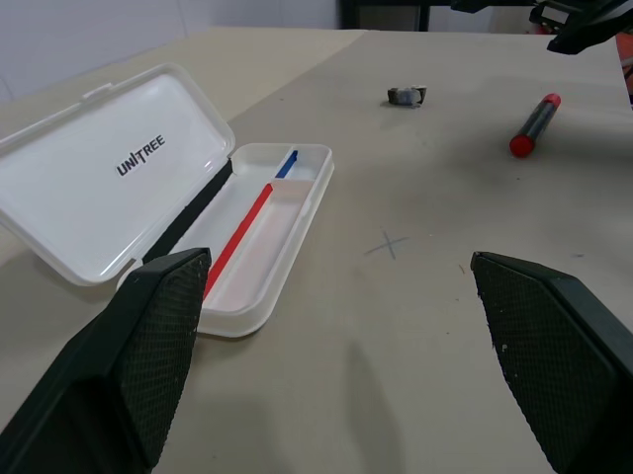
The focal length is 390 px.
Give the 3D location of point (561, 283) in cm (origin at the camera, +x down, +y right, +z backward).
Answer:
(0.9, 4.6, -7.3)

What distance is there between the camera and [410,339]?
202mm

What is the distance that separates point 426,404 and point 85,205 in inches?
8.32

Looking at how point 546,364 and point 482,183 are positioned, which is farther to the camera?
point 482,183

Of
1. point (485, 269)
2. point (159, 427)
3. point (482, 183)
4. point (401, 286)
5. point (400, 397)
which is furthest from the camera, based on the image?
point (482, 183)

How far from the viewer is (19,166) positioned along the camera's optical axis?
0.667 ft

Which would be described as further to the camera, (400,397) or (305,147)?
(305,147)

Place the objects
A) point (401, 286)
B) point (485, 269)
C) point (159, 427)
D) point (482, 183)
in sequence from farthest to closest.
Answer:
1. point (482, 183)
2. point (401, 286)
3. point (485, 269)
4. point (159, 427)

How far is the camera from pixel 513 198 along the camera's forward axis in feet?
0.969

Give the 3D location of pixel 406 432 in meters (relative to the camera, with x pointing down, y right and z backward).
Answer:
(0.083, 0.038, -0.164)

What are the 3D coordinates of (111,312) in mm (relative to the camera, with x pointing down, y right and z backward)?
(13, -35, -66)

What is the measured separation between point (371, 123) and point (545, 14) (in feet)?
0.591

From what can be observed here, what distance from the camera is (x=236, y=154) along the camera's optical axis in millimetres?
339

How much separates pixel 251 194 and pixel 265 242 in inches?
2.58

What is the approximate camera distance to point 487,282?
0.097m

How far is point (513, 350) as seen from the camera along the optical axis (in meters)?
0.083

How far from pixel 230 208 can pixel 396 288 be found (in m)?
0.141

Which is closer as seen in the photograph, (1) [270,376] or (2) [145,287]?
(2) [145,287]

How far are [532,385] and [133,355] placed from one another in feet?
0.241

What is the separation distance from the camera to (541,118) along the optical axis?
0.358m

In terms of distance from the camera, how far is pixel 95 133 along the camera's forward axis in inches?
9.51

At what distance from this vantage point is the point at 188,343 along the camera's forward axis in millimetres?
87

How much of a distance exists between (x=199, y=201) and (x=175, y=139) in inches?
1.95
